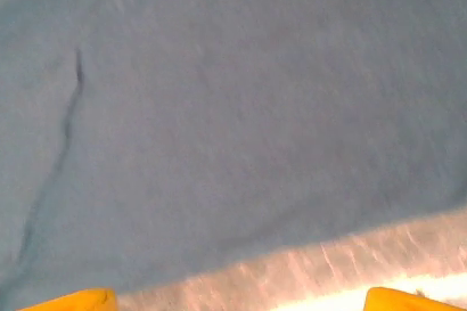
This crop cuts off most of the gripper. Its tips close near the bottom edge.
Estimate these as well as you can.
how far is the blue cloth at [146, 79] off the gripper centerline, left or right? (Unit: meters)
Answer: Left: 0.047 m.
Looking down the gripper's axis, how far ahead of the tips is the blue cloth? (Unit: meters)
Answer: 0.148 m.
